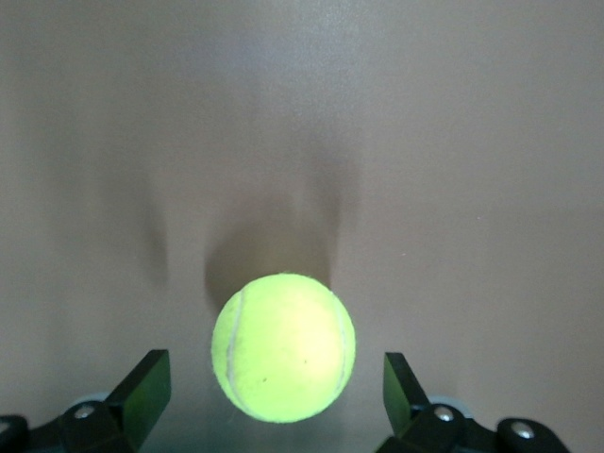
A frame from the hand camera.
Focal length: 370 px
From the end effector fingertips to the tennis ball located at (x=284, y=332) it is 3cm.
